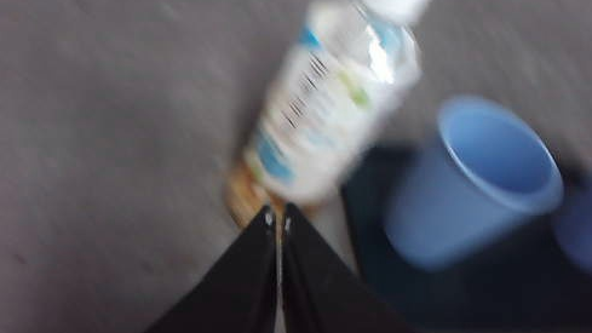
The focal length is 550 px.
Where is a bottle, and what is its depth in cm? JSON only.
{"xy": [351, 65], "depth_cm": 27.0}
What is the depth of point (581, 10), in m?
0.80
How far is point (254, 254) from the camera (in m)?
0.10
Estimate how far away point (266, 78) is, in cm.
49.2
